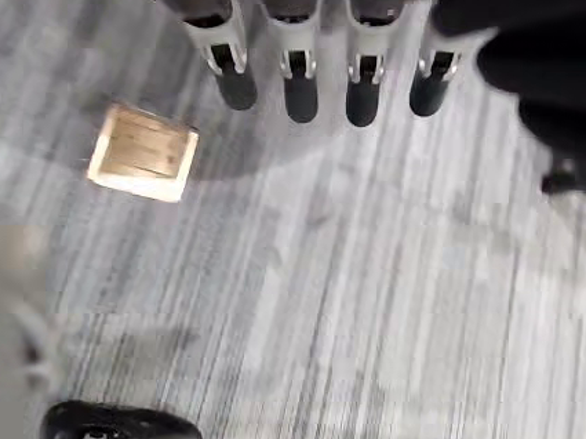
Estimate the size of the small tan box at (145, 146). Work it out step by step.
True size ~ 11.6 cm
Edges: (131, 193), (155, 115)
Size in the image = sqrt((155 - 131)**2 + (193 - 115)**2) = 82 px
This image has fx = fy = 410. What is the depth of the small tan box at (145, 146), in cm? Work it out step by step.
Depth = focal length * true size / size in the image = 410 * 11.6 / 82 = 58.0 cm
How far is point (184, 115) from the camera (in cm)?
61.1
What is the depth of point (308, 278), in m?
0.66
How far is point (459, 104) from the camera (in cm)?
83.9
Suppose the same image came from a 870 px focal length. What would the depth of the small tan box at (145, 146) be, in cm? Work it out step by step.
Depth = focal length * true size / size in the image = 870 * 11.6 / 82 = 123.1 cm
